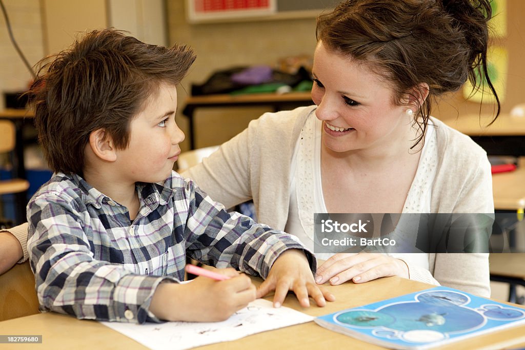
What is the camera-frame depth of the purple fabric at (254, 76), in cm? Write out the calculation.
Opposite edges: (231, 77), (272, 74)
True size across the view ≈ 28.6 cm
Size in pixels = √((272 − 231)² + (77 − 74)²) = 41 px
Focal length ≈ 630 px
Depth = focal length × true size / size in pixels = 630 × 28.6 / 41 = 439.5 cm
